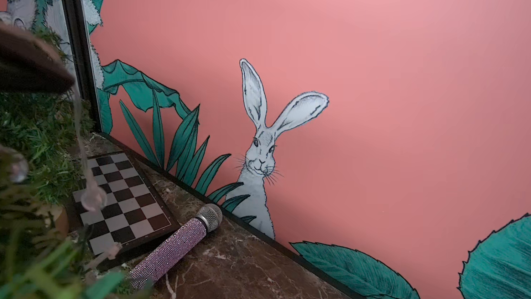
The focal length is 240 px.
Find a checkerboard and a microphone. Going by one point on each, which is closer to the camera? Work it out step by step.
Checkerboard: at (132, 217), depth ≈ 44.2 cm
Microphone: at (170, 251), depth ≈ 39.3 cm
Comparison: 39.3 < 44.2
Closer: microphone
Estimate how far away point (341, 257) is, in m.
0.464
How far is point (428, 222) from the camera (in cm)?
36.2
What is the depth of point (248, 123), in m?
0.463
